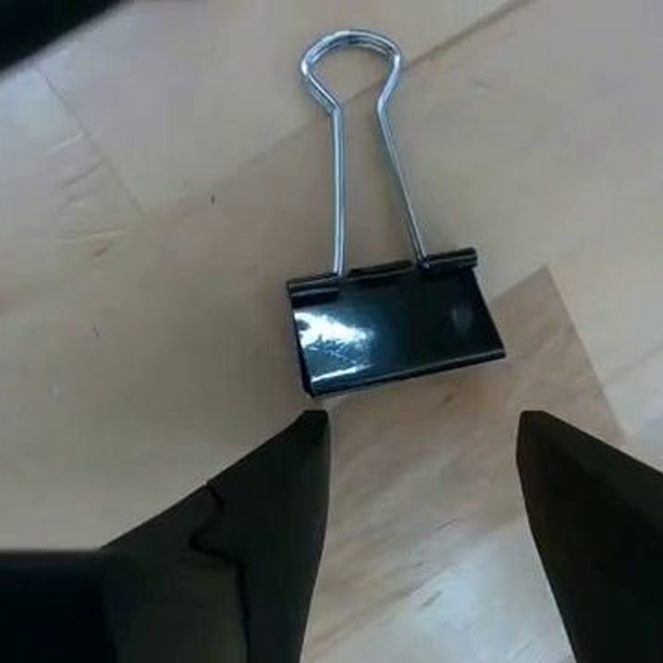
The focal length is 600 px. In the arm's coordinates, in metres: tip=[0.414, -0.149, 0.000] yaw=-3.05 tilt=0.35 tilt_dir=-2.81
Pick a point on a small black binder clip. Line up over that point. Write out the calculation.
Small black binder clip: at (395, 332)
Going straight down, the gripper lands at: (421, 433)
Offset right in the picture ~ -0.008 m
Offset up in the picture ~ 0.022 m
Picture right, in the arm's axes = (cos(yaw), sin(yaw)) = (cos(-3.05), sin(-3.05)) = (-0.996, -0.091)
Picture up, in the arm's axes = (-sin(yaw), cos(yaw)) = (0.091, -0.996)
Move = offset right * picture right + offset up * picture up = -0.008 * (-0.996, -0.091) + 0.022 * (0.091, -0.996) = (0.010, -0.021) m
Target = tip + move = (0.414, -0.149) + (0.010, -0.021) = (0.424, -0.170) m
Length of the move = sqrt(0.010**2 + (-0.021)**2) = 0.023 m
Lined up already (within 0.02 m)? 0.023 >= 0.02, so no
